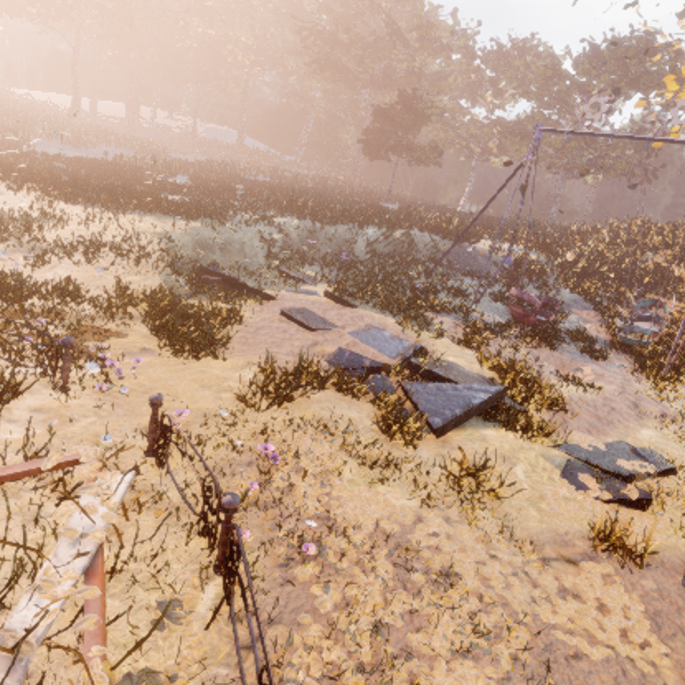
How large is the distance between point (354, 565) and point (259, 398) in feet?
10.1

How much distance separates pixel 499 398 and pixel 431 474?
2.66 m

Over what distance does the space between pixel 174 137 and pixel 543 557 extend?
80571mm

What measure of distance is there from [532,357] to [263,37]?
72136 millimetres

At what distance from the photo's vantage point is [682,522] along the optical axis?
7.54 metres

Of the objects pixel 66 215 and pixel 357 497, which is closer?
pixel 357 497

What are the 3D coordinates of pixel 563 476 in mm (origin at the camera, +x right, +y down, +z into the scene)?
(3321, 1946, 8092)

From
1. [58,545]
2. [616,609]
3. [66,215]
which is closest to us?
[58,545]

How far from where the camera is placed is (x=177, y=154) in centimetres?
5935

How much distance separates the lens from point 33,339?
8.89m

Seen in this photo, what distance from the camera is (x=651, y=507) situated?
7759 millimetres

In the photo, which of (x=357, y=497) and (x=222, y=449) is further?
(x=222, y=449)

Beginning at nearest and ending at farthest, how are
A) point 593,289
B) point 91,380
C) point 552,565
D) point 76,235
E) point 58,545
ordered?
point 58,545
point 552,565
point 91,380
point 76,235
point 593,289

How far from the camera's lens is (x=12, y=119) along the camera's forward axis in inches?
1647

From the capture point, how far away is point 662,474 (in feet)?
28.4

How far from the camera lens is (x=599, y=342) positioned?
16631mm

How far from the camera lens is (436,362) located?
11330 millimetres

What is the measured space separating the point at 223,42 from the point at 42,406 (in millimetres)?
74776

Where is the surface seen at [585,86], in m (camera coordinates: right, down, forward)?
(22.16, -23.32, 44.44)

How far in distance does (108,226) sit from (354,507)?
12245 millimetres

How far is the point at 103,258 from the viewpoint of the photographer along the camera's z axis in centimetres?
1297

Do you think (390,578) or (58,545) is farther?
(390,578)

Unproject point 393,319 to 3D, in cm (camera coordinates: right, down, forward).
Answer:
(143, -70, 1451)
